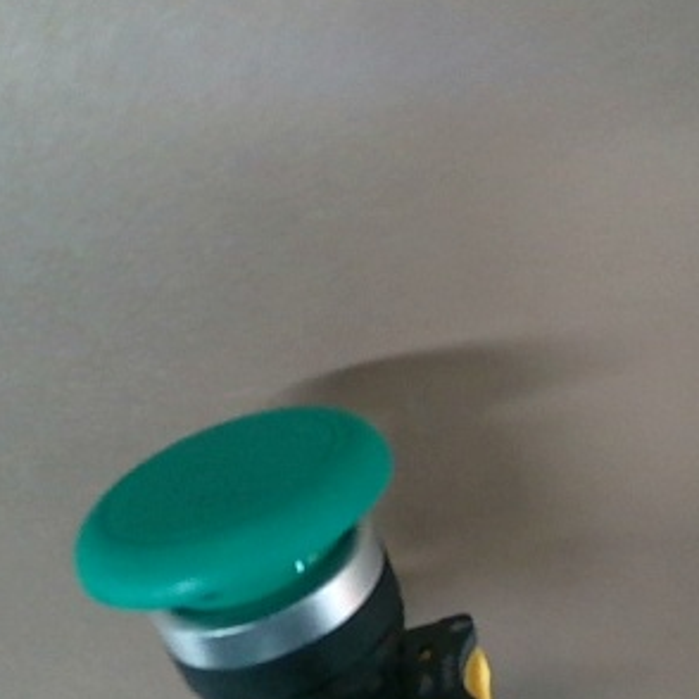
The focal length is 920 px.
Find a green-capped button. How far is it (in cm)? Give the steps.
Pixel: (227, 521)
Opposite edges: (76, 568), (390, 463)
Apparent size = sqrt((390 - 76)**2 + (568 - 463)**2) = 331 px
Real size ~ 3.6 cm
Distance from the camera = focal length * real size / apparent size = 920 * 3.6 / 331 = 10.0 cm
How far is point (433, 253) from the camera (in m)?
0.128
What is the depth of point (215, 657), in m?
0.100
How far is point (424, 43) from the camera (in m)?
0.115
